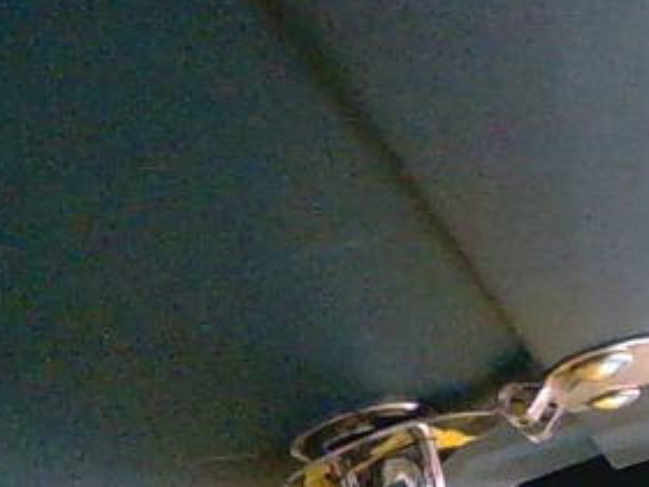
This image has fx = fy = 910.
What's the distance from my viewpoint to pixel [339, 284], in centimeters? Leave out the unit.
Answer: 6.8
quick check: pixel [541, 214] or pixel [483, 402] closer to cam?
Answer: pixel [541, 214]
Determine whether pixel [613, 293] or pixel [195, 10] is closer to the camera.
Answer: pixel [195, 10]
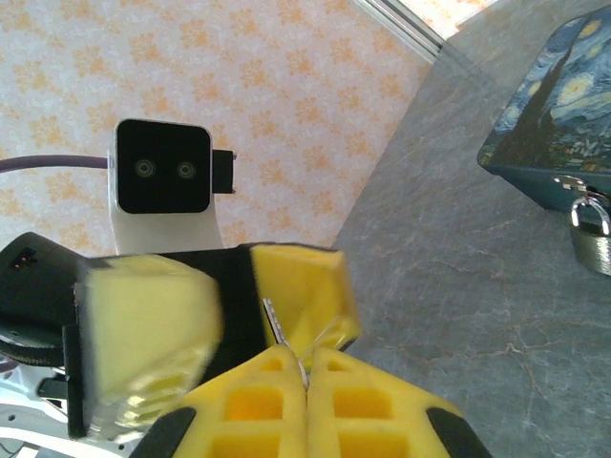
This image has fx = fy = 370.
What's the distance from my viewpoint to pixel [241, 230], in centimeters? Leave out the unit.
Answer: 73.4
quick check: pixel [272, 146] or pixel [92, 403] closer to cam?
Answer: pixel [92, 403]
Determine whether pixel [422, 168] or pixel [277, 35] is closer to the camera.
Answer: pixel [422, 168]
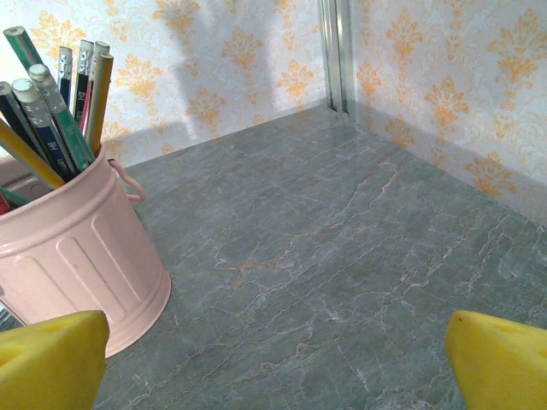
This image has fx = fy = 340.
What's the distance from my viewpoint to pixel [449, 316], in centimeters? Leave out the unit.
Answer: 19.5
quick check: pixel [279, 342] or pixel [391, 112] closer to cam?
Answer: pixel [279, 342]
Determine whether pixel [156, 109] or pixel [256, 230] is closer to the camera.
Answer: pixel [256, 230]
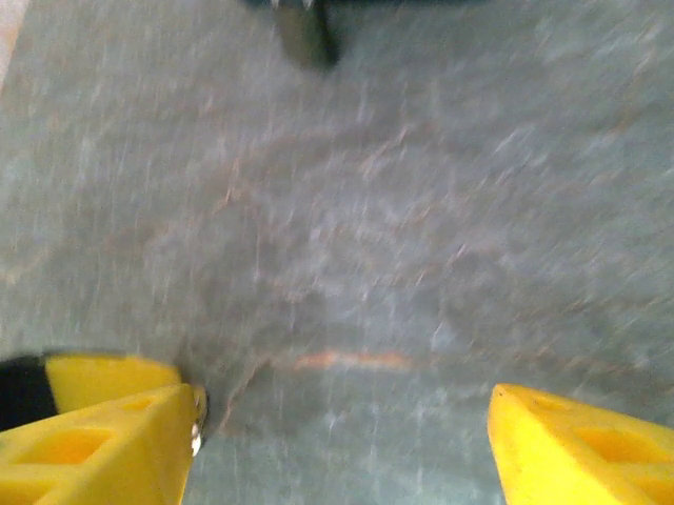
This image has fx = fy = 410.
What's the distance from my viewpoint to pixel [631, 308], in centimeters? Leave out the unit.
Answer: 12.4
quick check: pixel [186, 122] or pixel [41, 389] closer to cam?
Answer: pixel [41, 389]
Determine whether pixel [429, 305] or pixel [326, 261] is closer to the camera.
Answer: pixel [429, 305]
